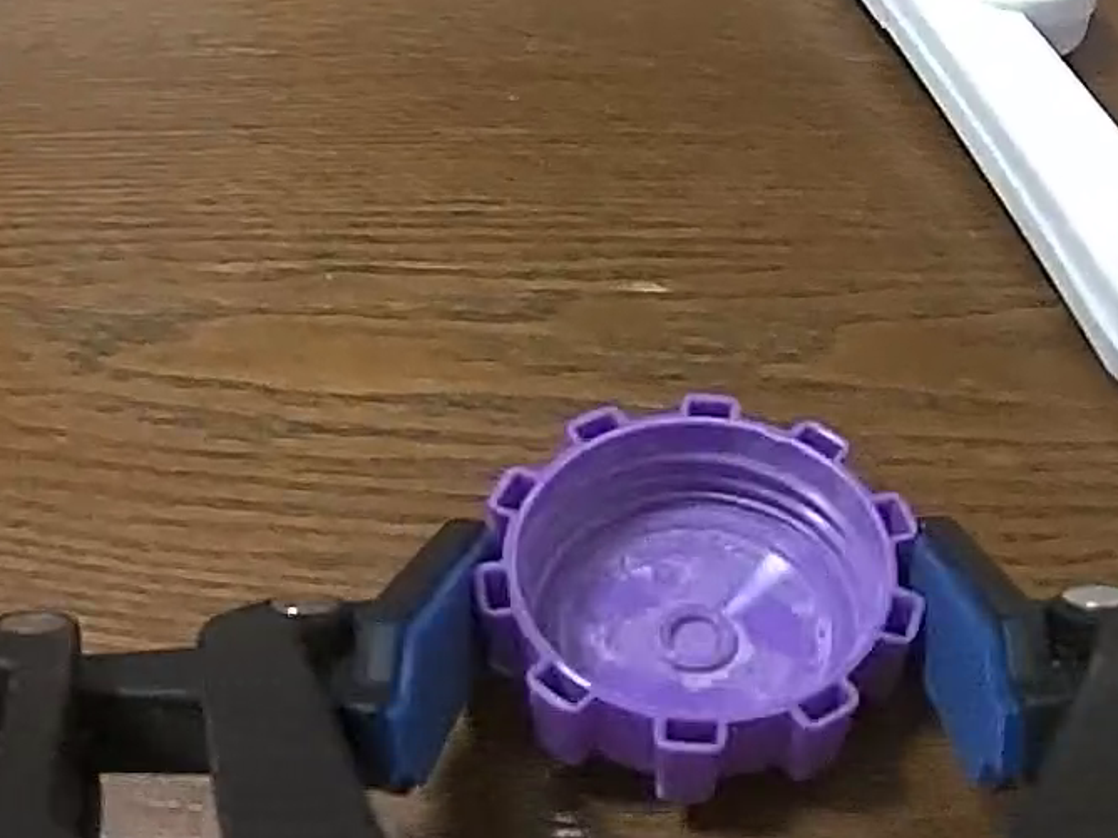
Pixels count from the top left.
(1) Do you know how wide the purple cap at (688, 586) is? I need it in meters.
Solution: I'd estimate 0.048 m.
